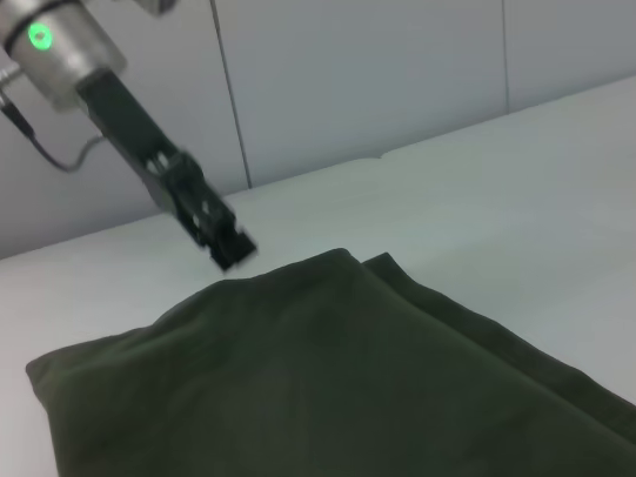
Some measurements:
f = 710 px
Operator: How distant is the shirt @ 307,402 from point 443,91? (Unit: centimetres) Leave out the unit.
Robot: 62.0
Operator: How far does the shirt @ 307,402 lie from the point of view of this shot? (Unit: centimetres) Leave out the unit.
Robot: 38.8
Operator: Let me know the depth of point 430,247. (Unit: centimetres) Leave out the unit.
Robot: 57.3
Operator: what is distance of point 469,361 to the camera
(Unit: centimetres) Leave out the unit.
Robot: 40.2
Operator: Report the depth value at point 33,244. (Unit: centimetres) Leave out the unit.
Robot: 76.2
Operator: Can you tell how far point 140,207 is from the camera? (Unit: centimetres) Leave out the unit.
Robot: 79.6
